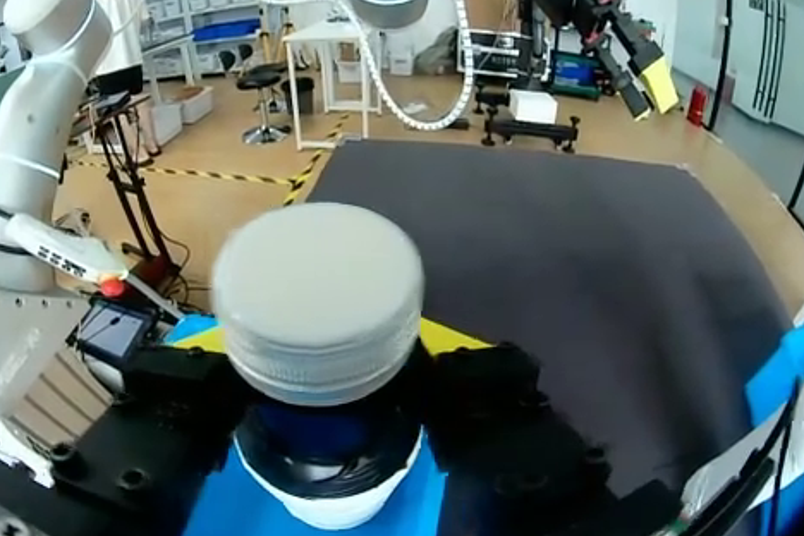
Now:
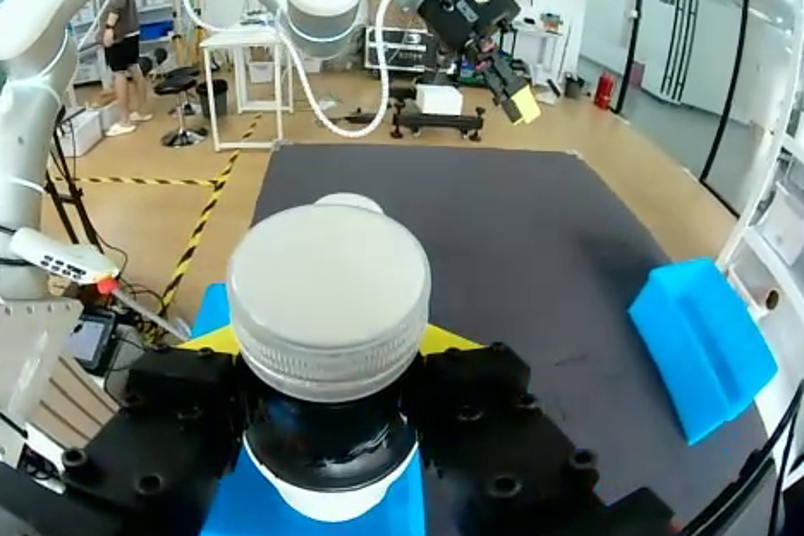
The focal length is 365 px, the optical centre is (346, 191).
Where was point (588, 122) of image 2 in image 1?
[682, 139]
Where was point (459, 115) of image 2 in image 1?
[553, 124]
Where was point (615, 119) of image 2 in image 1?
[708, 137]
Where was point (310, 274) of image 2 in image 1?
moved
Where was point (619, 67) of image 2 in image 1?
[711, 81]
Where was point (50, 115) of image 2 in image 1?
[73, 94]
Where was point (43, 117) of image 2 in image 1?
[62, 95]
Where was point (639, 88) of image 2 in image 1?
[730, 104]
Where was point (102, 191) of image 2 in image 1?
[174, 183]
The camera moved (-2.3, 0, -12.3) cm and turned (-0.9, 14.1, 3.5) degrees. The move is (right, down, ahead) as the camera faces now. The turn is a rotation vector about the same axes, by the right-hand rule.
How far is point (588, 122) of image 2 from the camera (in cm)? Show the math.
In image 1: (682, 139)
Lens distortion: too large to triangulate
Depth by eye ~ 308.6 cm
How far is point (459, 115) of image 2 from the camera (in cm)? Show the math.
In image 1: (553, 124)
Lens distortion: too large to triangulate
Depth by eye ~ 247.3 cm
